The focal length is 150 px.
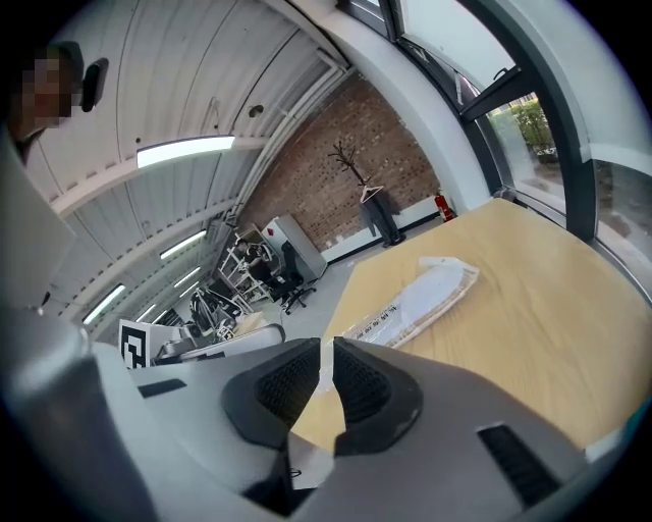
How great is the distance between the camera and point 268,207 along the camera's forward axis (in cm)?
345.2

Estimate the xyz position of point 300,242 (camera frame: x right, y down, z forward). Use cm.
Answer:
(-57.8, -44.2, 316.0)

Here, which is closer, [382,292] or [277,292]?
[382,292]

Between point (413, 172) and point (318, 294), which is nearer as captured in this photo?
point (413, 172)

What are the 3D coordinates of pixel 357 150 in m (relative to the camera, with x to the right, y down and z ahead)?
(0.456, -1.757, 2.057)

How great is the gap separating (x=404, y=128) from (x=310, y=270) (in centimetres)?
292.4

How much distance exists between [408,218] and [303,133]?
7.614 feet

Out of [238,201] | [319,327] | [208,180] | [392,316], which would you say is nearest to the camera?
[392,316]

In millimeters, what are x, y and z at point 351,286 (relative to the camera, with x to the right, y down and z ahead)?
(87, 85, 542)

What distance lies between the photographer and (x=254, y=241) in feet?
13.27

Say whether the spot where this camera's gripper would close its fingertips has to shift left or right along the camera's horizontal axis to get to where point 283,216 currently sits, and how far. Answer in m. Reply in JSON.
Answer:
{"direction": "left", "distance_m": 0.910}

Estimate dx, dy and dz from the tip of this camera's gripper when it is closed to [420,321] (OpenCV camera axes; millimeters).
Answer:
(158, 42, 115)

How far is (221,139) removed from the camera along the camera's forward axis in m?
1.34

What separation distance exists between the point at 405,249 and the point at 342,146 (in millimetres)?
2426

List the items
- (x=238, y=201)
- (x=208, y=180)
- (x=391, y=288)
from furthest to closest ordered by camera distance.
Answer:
(x=238, y=201) > (x=208, y=180) > (x=391, y=288)

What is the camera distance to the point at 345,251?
321.8 cm

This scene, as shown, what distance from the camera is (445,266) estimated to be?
0.834ft

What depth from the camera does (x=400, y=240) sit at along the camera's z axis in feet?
7.45

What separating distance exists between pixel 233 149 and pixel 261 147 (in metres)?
0.60

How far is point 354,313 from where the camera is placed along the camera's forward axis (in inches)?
15.86

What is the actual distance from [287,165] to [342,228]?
5.457 feet

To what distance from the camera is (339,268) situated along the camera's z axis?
2982 millimetres

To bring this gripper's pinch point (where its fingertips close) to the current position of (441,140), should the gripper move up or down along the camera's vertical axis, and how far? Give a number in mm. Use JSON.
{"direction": "up", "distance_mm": 1001}

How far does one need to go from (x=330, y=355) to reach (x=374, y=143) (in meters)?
2.63

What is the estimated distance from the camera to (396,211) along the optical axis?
233.6cm

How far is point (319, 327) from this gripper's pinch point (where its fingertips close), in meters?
1.80

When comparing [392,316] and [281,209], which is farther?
[281,209]
